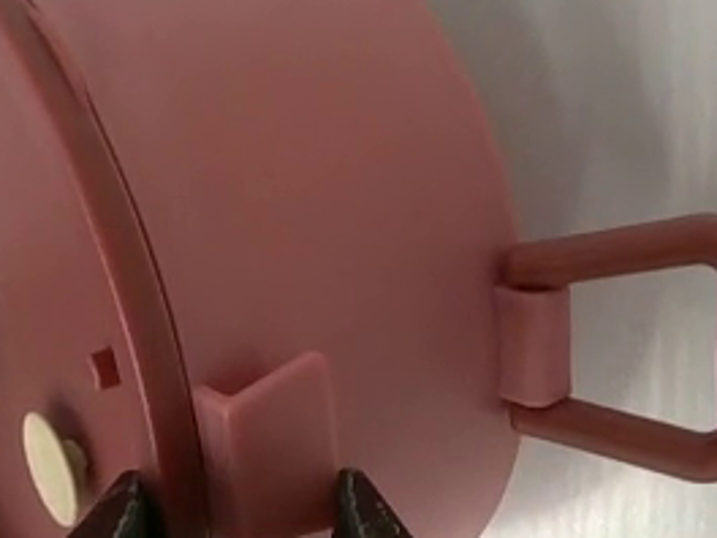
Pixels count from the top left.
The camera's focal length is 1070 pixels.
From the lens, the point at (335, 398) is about fourteen centimetres away.
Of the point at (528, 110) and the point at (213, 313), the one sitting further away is the point at (528, 110).
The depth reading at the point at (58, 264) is seventeen centimetres.
